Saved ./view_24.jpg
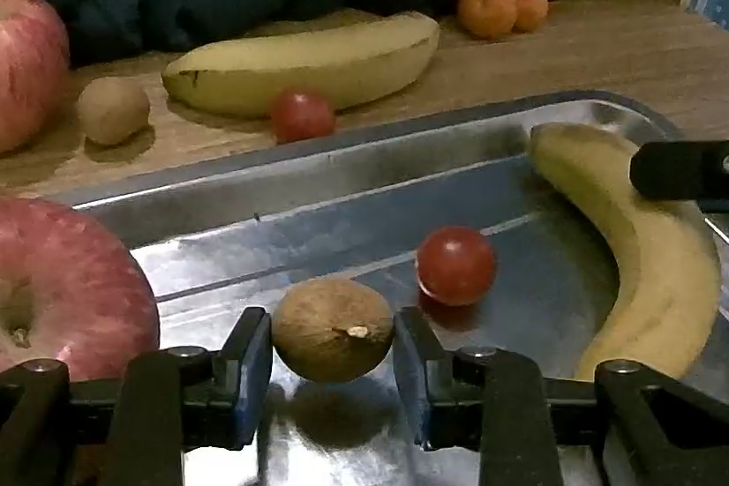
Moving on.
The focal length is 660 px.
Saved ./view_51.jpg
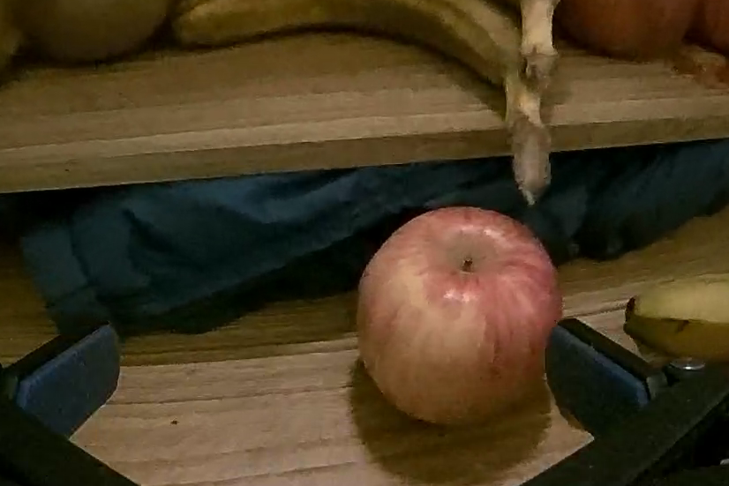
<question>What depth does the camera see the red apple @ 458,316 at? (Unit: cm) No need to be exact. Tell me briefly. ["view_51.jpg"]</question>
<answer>Looks like 17 cm.</answer>
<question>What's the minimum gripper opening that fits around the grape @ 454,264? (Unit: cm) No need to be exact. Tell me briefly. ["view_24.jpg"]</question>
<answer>About 2 cm.</answer>
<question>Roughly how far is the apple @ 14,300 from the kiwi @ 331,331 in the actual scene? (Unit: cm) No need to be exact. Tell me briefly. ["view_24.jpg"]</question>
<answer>Estimated: 7 cm.</answer>
